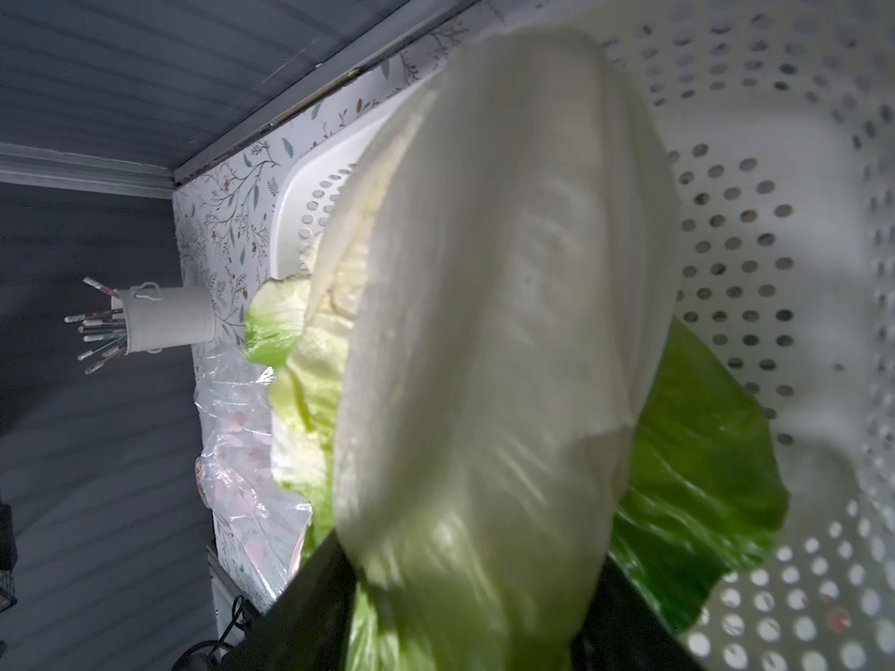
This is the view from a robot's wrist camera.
How far should the hand move laterally to line up with the white basket at 779,133? Reply in plain English. Answer: To line the gripper up with the white basket at 779,133, it needs to move 126mm right.
fingertips to the white basket at 779,133, forward component along the gripper's axis only? Reply in plain English. Answer: Looking down the gripper's axis, the fingertips are behind the white basket at 779,133 by 106mm.
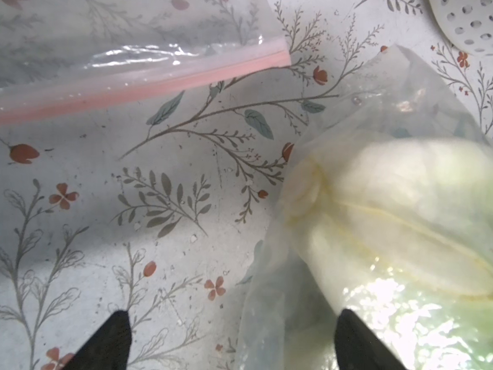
How far should the hand move laterally to line up with the bag at 420,234? Reply in plain English. Answer: To line the gripper up with the bag at 420,234, it needs to move 66mm right.
fingertips to the bag at 420,234, forward component along the gripper's axis only? Reply in plain English. Answer: Looking down the gripper's axis, the fingertips are behind the bag at 420,234 by 16mm.
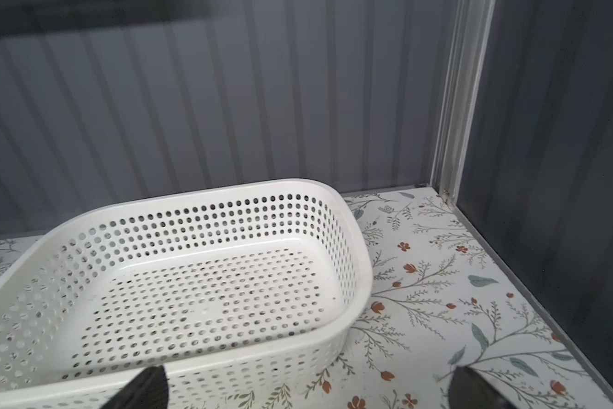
How far should the hand move laterally to line up with the leaf at 479,281? Reply in plain English. Answer: To line the gripper up with the leaf at 479,281, it needs to move 198mm right.
fingertips to the leaf at 479,281, forward component along the gripper's axis only? Reply in plain English. Answer: Looking down the gripper's axis, the fingertips are behind the leaf at 479,281 by 232mm.
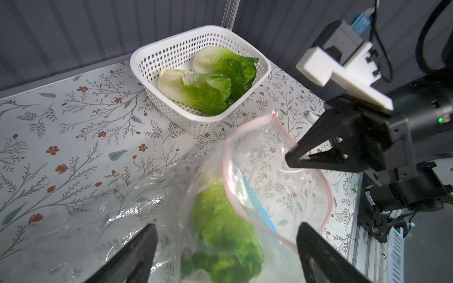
How far should the hand move laterally to line up with the white basket at 170,53? Reply in plain English. Answer: To line the gripper up with the white basket at 170,53, it needs to move 146mm left.
fingertips to the white basket at 170,53, forward component along the gripper's axis only? Reply in plain English. Answer: Looking down the gripper's axis, the fingertips are behind the white basket at 170,53 by 408mm.
